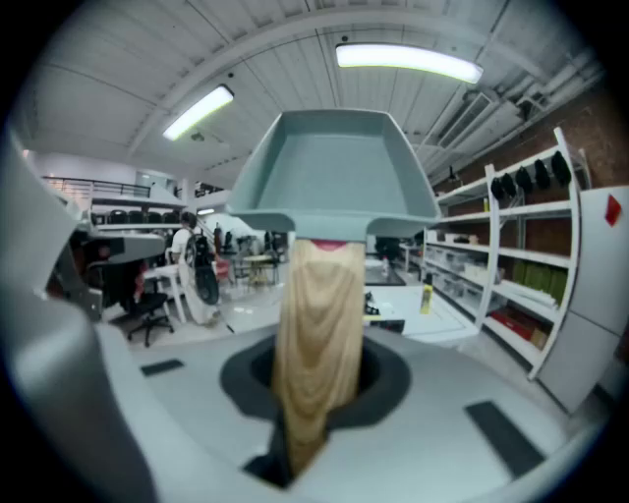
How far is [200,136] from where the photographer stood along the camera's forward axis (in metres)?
1.420

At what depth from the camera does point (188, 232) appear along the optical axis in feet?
5.188

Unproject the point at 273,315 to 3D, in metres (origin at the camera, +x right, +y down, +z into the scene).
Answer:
(-0.692, 1.061, 2.152)

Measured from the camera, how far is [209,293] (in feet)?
5.209

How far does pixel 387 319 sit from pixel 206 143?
11.900ft

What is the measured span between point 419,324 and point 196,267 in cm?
217.1

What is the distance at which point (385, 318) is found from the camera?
0.514m

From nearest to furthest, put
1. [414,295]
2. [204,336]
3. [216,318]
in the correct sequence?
[414,295]
[204,336]
[216,318]

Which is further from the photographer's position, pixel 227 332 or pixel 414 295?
pixel 227 332

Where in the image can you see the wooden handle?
(314, 335)

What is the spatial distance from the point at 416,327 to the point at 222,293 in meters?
3.509

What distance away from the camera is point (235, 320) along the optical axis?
1947 millimetres

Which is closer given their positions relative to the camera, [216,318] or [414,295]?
[414,295]

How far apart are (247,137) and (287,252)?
186.39 inches

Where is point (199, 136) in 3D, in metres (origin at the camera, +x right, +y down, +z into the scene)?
(-1.640, -1.552, 1.413)

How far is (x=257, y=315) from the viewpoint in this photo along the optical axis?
211.7cm

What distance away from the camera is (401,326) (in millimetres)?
495

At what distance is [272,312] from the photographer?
7.320 ft
